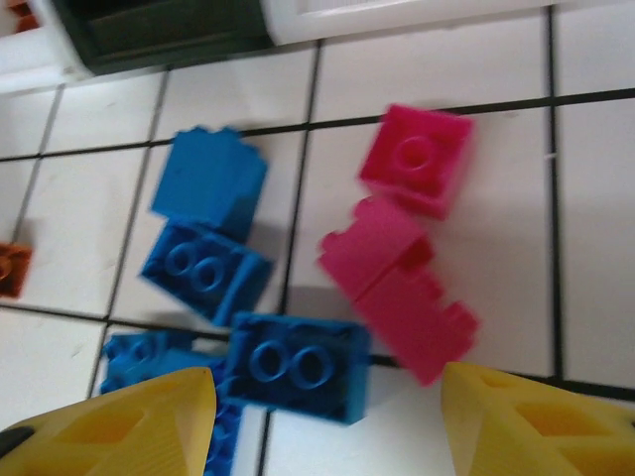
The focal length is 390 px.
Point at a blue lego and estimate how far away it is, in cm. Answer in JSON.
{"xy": [296, 364], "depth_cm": 13.2}
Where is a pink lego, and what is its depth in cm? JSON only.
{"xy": [375, 260], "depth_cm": 12.2}
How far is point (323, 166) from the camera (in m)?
0.175
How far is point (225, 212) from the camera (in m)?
0.162
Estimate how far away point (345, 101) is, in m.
0.179
